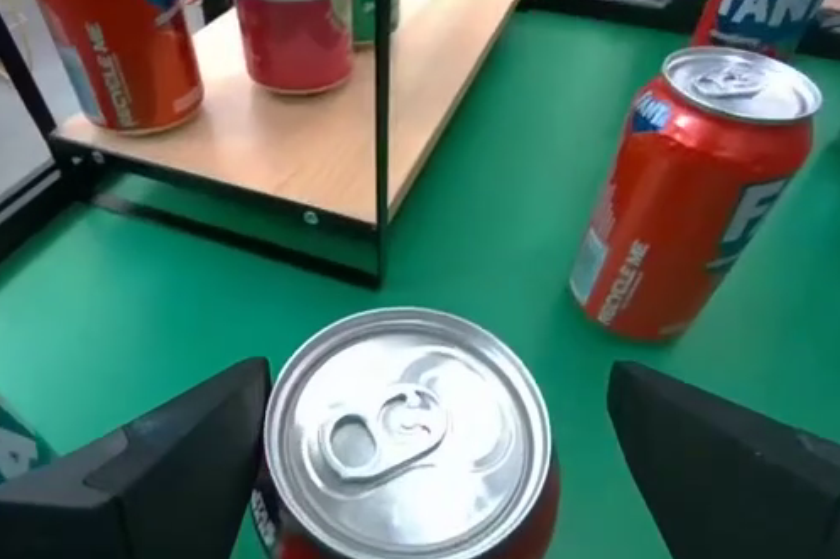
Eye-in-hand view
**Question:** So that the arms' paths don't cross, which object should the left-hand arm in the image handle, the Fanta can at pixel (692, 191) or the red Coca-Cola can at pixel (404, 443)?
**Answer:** the red Coca-Cola can

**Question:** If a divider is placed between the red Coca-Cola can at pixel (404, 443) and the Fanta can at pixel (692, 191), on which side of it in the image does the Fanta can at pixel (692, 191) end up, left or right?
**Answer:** right

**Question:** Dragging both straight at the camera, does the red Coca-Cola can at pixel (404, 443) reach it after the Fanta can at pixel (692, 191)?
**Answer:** no

